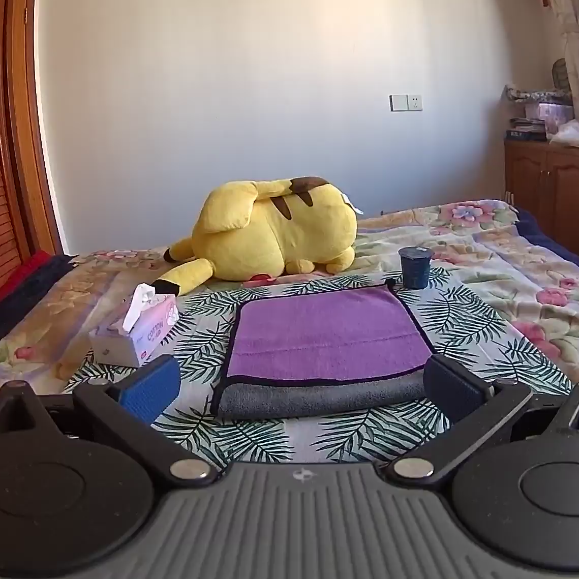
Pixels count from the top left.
Question: Which direction on screen, down or up, brings the tissue box at (135, 333) to the yellow plush toy?
[a] up
[b] down
Answer: [a] up

Question: Keeping the dark blue cup where it is, which way must the yellow plush toy be moved to reach it, right or left?
[a] left
[b] right
Answer: [b] right

Question: To place the tissue box at (135, 333) at the dark blue cup, which direction across the image would it travel, left or right?
[a] left
[b] right
Answer: [b] right

